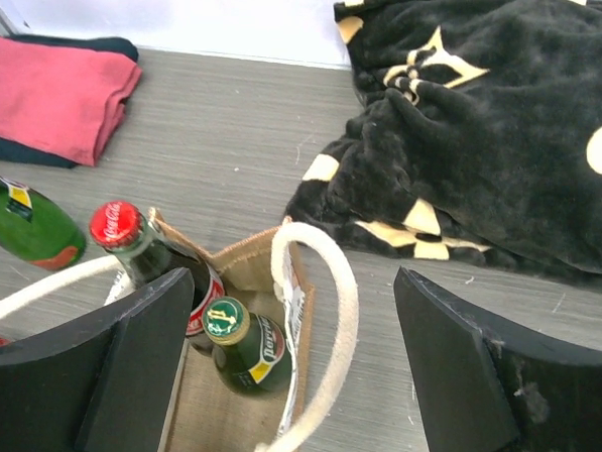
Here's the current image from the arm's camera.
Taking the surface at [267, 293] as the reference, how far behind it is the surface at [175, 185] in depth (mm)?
84 mm

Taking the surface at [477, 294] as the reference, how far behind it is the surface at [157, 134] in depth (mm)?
136 mm

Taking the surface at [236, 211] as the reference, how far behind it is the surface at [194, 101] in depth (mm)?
95 mm

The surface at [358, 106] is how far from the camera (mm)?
566 mm

